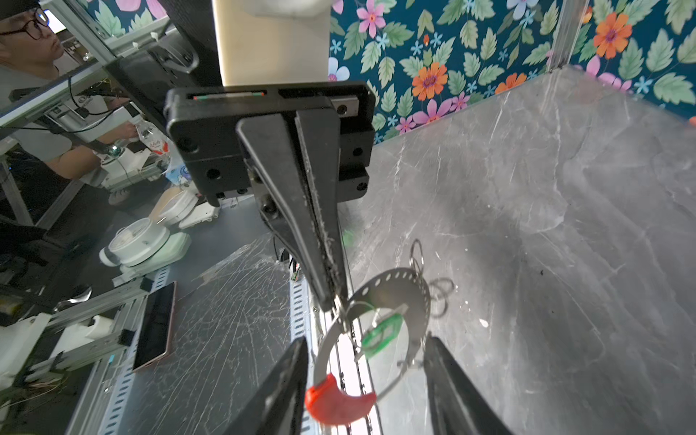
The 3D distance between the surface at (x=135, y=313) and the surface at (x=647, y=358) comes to 92.1cm.
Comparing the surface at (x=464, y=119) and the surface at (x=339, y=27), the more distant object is the surface at (x=464, y=119).
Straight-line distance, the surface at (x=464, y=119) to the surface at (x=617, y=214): 37.4cm.
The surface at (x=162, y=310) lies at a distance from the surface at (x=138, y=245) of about 16.2cm.
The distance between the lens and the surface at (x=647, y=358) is 30.2cm.
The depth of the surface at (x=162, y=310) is 54.1cm.
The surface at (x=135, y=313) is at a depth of 56.6cm.
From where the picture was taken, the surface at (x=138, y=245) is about 58.0cm away.
